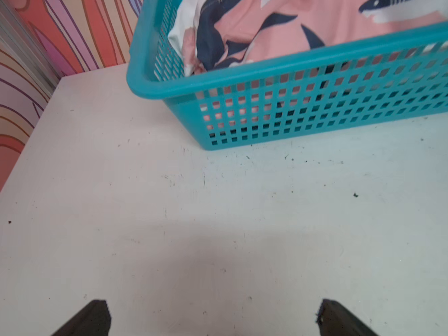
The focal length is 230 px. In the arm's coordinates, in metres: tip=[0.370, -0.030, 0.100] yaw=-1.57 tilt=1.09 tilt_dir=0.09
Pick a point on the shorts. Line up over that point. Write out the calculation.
Shorts: at (272, 27)
Spot straight below the gripper: (233, 331)
Offset right in the picture ≈ 0.053 m
Offset up in the picture ≈ 0.191 m
Picture right, in the arm's axes = (cos(yaw), sin(yaw)) = (cos(-1.57), sin(-1.57)) = (0.001, -1.000)
Picture up, in the arm's axes = (-sin(yaw), cos(yaw)) = (1.000, 0.001)
Move = offset right * picture right + offset up * picture up = 0.053 * (0.001, -1.000) + 0.191 * (1.000, 0.001) = (0.191, -0.053) m
Target = tip + move = (0.370, -0.030) + (0.191, -0.053) = (0.561, -0.083) m
Distance to move = sqrt(0.191^2 + (-0.053)^2) = 0.198 m
Lined up already (within 0.02 m)? 0.198 >= 0.02, so no
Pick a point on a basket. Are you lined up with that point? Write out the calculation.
Basket: at (341, 93)
Spot straight below the gripper: (233, 331)
Offset right in the picture ≈ 0.108 m
Offset up in the picture ≈ 0.157 m
Picture right, in the arm's axes = (cos(yaw), sin(yaw)) = (cos(-1.57), sin(-1.57)) = (0.001, -1.000)
Picture up, in the arm's axes = (-sin(yaw), cos(yaw)) = (1.000, 0.001)
Move = offset right * picture right + offset up * picture up = 0.108 * (0.001, -1.000) + 0.157 * (1.000, 0.001) = (0.157, -0.108) m
Target = tip + move = (0.370, -0.030) + (0.157, -0.108) = (0.527, -0.138) m
Distance to move = sqrt(0.157^2 + (-0.108)^2) = 0.191 m
Lined up (within 0.02 m)? 0.191 >= 0.02, so no
